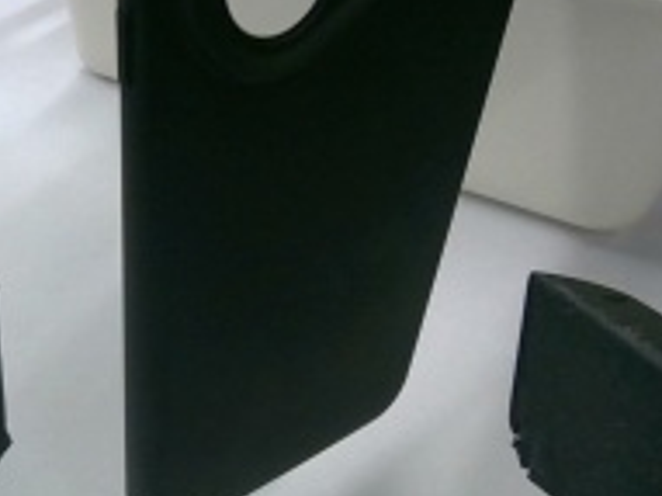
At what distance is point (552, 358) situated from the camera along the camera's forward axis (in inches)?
3.81

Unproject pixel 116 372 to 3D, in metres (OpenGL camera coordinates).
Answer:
(-0.069, -0.040, -0.231)

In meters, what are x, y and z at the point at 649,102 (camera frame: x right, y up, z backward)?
(0.102, 0.047, -0.267)

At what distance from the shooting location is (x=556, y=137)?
0.938ft

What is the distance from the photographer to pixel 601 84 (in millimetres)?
268

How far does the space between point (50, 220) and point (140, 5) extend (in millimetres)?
227

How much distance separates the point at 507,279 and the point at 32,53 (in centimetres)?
26.9

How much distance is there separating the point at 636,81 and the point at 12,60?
29.1 centimetres

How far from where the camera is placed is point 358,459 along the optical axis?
0.724 ft

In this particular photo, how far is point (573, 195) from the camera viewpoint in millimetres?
298

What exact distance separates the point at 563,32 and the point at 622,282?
94 millimetres

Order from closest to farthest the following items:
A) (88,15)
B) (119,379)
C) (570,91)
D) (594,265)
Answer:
(119,379) < (570,91) < (594,265) < (88,15)

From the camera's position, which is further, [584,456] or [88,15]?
[88,15]

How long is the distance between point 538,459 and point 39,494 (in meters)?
0.149

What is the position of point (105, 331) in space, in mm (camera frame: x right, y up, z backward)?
(-76, -28, -245)

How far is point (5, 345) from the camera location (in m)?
0.235

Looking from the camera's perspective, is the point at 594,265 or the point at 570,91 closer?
the point at 570,91

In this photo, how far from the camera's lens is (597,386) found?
0.291ft

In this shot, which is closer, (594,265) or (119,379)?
(119,379)

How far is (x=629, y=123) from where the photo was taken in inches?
10.76

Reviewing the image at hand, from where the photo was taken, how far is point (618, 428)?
0.085m

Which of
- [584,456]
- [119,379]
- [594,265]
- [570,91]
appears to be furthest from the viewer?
[594,265]
